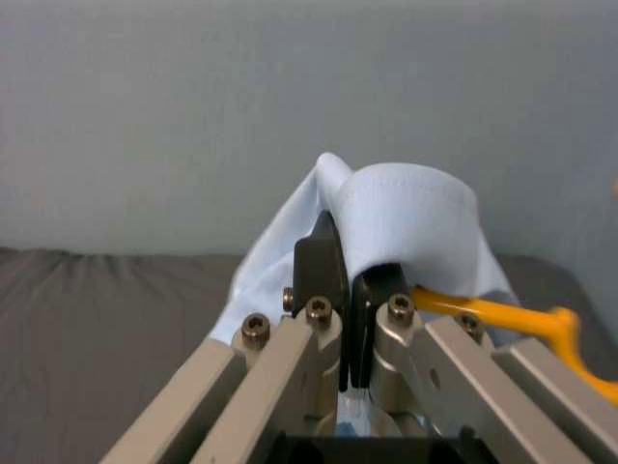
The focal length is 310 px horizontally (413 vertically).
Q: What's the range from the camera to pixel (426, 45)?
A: The distance from the camera to pixel (426, 45) is 39.9 cm.
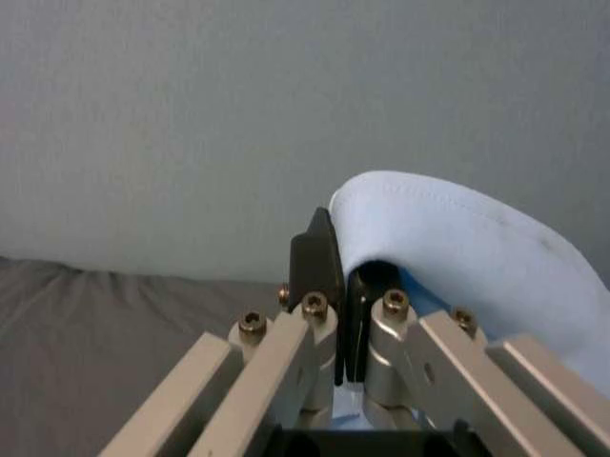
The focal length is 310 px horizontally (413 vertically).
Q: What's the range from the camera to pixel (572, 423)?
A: The distance from the camera to pixel (572, 423) is 6.0 cm.
